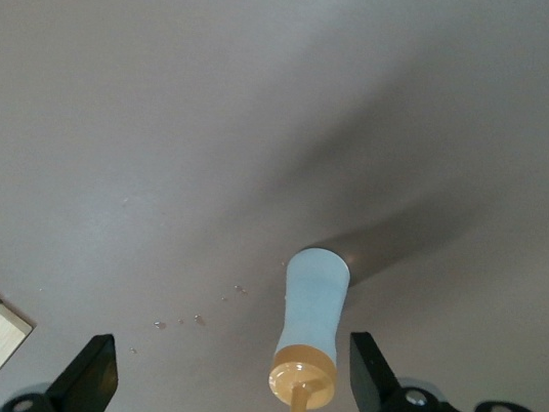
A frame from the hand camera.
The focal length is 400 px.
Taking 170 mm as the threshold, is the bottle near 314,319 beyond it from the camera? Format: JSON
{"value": true}
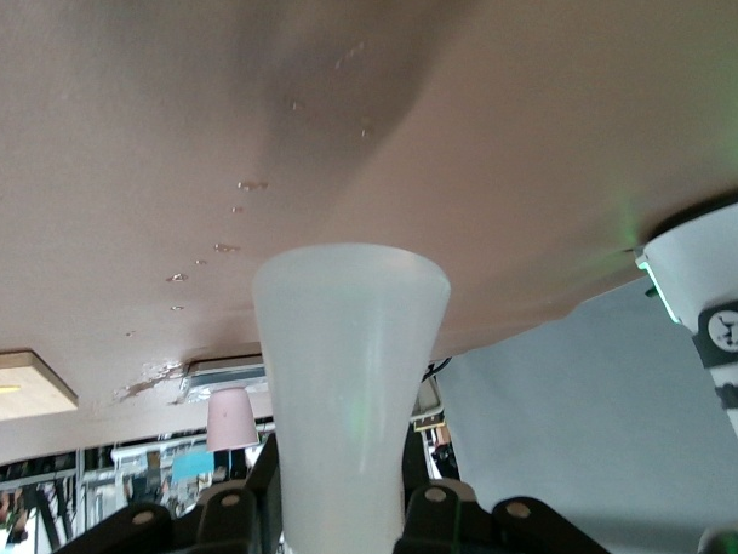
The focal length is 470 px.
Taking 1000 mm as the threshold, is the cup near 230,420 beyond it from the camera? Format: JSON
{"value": false}
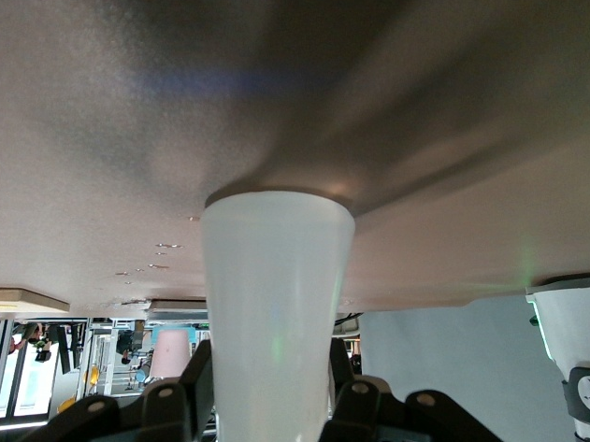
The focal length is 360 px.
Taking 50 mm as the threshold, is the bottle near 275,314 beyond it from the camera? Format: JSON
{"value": true}
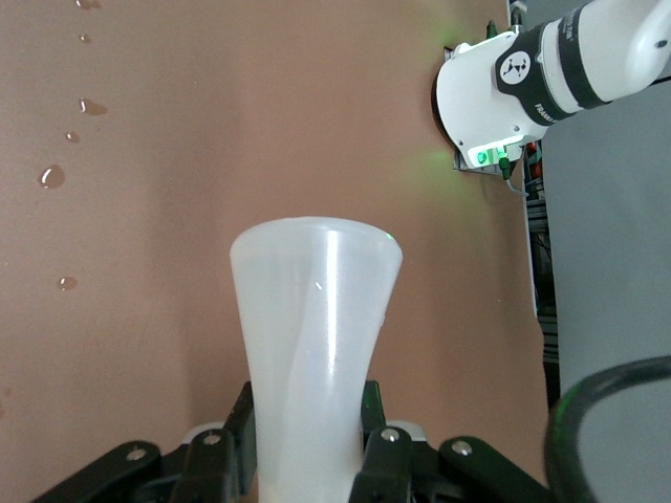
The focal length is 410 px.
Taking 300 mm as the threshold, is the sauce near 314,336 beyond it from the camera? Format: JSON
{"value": false}
